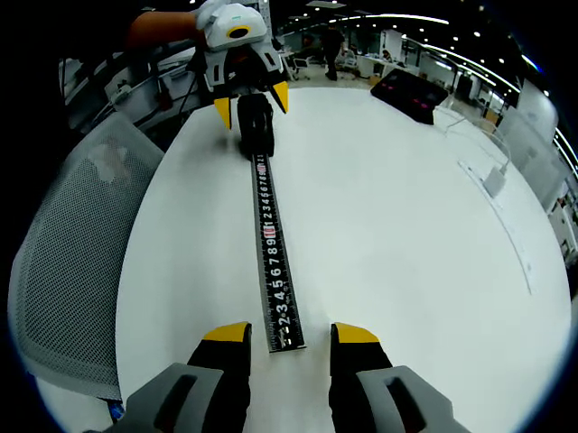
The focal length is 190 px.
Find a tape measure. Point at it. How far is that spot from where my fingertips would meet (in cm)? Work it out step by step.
Where the fingertips would meet: pixel (297, 316), depth ≈ 12.5 cm
Tape measure: pixel (277, 295), depth ≈ 14.4 cm
Ahead = object depth - fingertip depth = 14.4 - 12.5 = 1.9 cm
Right of the fingertips ≈ -1.5 cm
Down from the fingertips ≈ -1.0 cm
Total distance = sqrt(ahead^2 + right^2 + down^2) = sqrt(1.9^2 + (-1.5)^2 + (-1.0)^2) = 2.6 cm
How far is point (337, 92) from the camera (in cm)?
42.6
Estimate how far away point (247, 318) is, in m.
0.143
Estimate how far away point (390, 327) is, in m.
0.129
